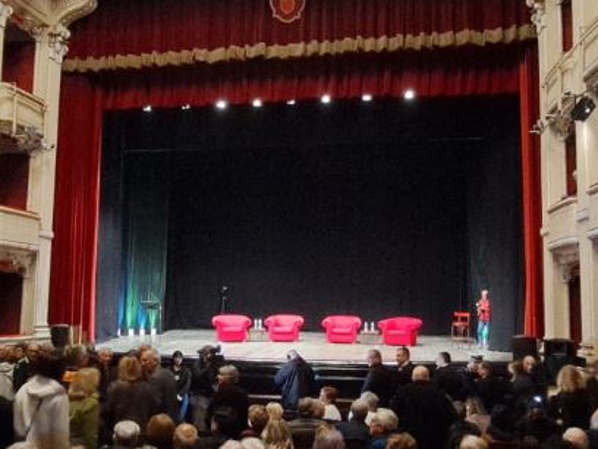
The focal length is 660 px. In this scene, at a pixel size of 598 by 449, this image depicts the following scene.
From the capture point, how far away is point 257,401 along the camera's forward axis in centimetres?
867

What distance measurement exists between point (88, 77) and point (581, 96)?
30.3 feet

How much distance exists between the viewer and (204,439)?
4357mm

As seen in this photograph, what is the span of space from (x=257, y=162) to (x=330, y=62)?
214 inches

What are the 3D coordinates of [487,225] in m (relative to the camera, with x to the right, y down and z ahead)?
(3.82, 0.02, 13.84)

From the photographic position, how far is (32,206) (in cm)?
1252

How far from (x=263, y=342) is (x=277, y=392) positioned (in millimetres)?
4661

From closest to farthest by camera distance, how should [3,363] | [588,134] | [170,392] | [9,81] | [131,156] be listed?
1. [170,392]
2. [3,363]
3. [588,134]
4. [9,81]
5. [131,156]

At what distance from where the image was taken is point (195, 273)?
57.4ft

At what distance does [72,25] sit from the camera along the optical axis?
13.4m

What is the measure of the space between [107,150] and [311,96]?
4.89m

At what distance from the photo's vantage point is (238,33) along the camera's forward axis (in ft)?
41.3

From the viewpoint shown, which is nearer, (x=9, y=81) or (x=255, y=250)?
(x=9, y=81)

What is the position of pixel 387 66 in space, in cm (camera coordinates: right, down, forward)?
(158, -286, 1226)

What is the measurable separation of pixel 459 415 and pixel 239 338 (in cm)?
838

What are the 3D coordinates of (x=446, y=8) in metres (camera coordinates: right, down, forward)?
(2.57, -3.80, 11.95)

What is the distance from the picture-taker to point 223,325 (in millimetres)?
14040

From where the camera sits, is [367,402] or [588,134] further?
[588,134]

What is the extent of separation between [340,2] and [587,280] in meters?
6.57

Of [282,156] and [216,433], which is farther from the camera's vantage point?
[282,156]

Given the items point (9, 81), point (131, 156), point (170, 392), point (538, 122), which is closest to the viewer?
point (170, 392)

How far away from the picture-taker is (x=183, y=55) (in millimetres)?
12609

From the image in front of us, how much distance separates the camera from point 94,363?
624cm
